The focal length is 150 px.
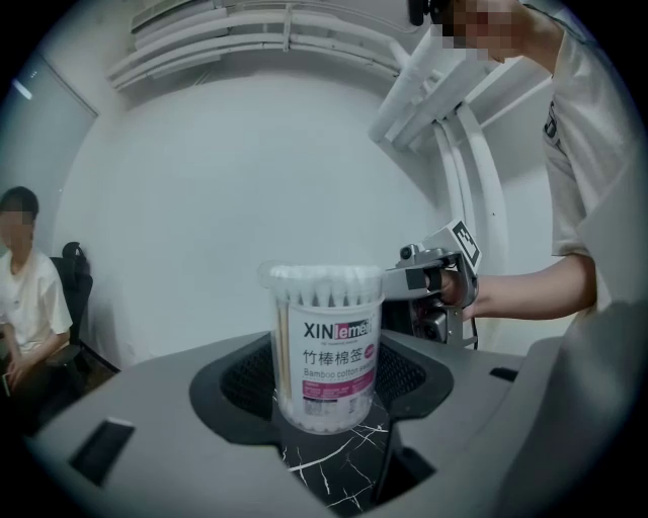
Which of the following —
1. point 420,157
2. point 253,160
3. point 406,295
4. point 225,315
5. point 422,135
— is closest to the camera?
point 406,295

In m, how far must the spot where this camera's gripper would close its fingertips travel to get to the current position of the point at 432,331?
0.132

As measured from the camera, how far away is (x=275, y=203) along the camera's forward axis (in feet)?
2.598

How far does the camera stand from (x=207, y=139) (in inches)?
29.22

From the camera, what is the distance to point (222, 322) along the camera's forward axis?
694 mm

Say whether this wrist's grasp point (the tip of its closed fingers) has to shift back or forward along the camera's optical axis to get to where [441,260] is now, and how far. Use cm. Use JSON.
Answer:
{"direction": "forward", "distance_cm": 4.4}

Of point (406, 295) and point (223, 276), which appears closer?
point (406, 295)

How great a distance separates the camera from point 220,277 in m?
0.711

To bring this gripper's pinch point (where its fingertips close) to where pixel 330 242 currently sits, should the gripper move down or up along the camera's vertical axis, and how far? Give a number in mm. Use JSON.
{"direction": "up", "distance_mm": 130}

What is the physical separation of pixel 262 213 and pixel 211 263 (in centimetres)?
38.7

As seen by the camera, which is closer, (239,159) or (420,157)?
(239,159)

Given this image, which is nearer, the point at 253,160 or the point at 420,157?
the point at 253,160

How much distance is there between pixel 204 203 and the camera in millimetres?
720

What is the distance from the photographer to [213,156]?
2.444ft

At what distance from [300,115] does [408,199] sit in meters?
0.998

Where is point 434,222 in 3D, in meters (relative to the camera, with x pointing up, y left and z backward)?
(0.264, -0.855, -1.020)

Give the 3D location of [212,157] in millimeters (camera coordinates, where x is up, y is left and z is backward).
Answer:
(630, 711, -743)

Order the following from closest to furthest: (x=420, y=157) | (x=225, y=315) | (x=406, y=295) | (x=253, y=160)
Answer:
(x=406, y=295), (x=225, y=315), (x=253, y=160), (x=420, y=157)

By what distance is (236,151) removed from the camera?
2.534 feet

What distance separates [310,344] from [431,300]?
0.174 m

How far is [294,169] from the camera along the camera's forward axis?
0.828 metres

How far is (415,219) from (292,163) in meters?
0.902

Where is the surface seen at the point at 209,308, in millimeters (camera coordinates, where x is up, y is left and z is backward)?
(-280, 618, -688)

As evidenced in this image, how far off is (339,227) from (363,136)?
0.775m

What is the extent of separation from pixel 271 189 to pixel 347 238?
0.509 metres

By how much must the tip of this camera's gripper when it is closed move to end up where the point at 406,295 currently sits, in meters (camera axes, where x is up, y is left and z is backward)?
(0.019, -0.062, -0.010)

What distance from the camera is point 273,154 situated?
813 millimetres
